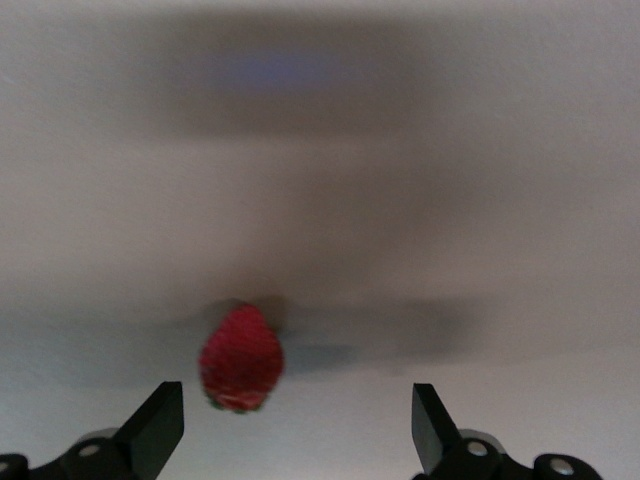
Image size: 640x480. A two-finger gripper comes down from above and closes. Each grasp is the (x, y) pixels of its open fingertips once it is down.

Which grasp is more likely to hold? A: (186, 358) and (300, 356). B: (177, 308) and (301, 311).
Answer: A

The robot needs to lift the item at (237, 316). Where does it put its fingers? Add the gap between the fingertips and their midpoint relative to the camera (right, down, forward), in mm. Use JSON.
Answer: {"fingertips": [[172, 345], [310, 359]], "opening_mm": 55, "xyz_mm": [-32, 43, 154]}

